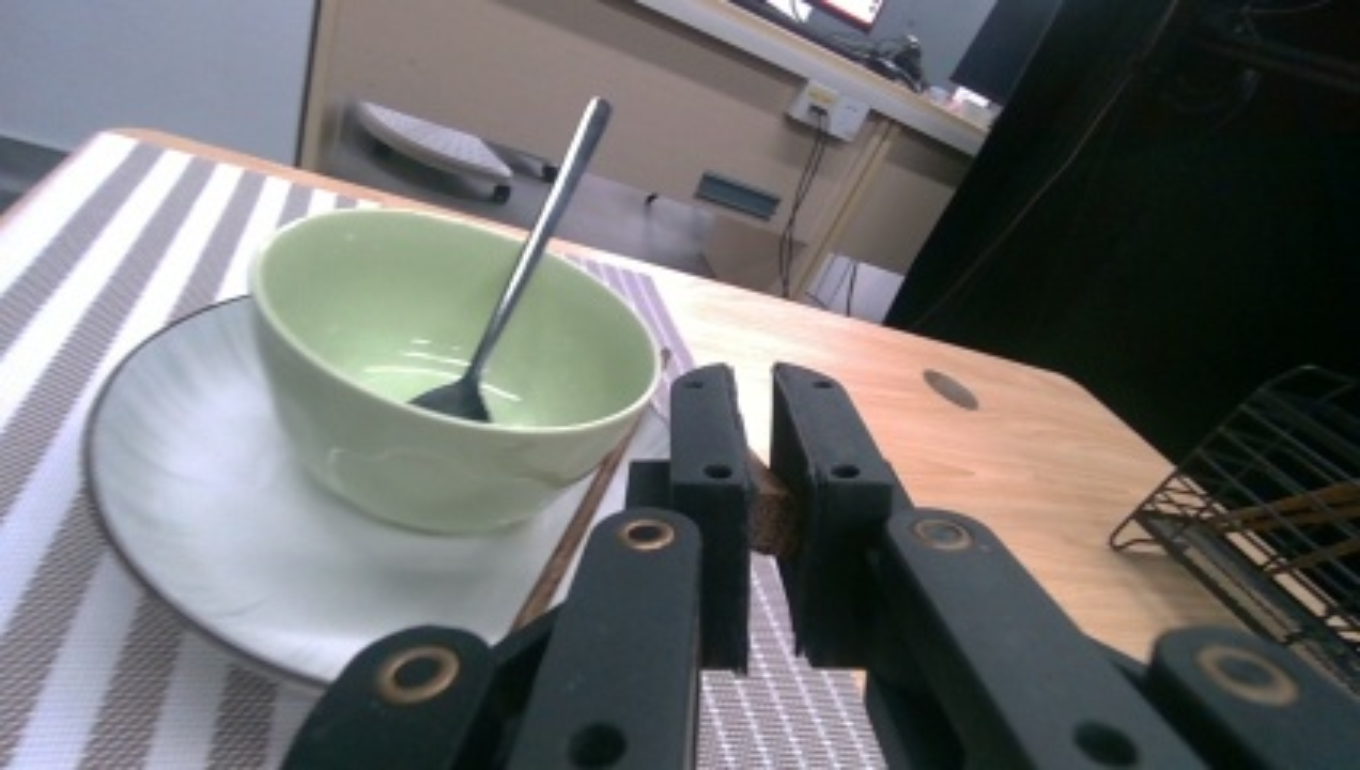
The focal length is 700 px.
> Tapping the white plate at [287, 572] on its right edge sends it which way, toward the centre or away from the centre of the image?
away from the centre
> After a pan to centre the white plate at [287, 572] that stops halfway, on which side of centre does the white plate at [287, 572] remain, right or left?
left
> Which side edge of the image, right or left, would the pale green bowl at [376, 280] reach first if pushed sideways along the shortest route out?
left
